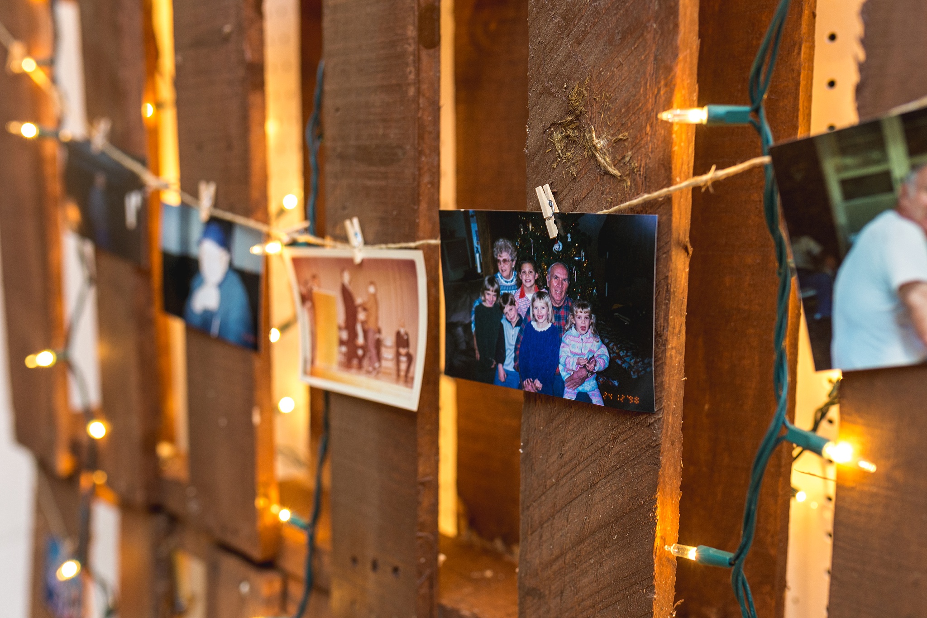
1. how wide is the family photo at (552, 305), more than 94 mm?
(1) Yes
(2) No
(1)
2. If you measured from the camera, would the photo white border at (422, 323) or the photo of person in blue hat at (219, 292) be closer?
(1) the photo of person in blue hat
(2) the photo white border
(2)
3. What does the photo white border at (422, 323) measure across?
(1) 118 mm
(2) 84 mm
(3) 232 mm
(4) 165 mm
(1)
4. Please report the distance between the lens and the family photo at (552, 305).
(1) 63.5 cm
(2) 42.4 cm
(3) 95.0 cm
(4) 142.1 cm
(1)
